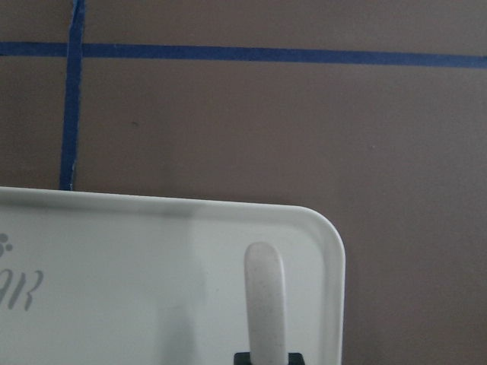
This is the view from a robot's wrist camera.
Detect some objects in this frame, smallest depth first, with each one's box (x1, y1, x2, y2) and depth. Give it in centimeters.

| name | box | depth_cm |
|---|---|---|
| white tray | [0, 188, 345, 365] | 21.6 |
| blue tape | [59, 0, 85, 190] | 23.0 |
| blue tape | [0, 42, 67, 57] | 23.4 |
| blue tape | [83, 43, 487, 68] | 23.9 |

